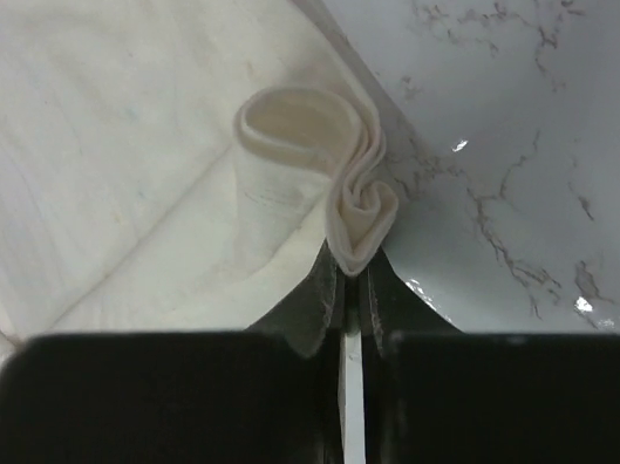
Fingertips: closer than 300 millimetres to the cloth seen at (150, 206)?
Answer: yes
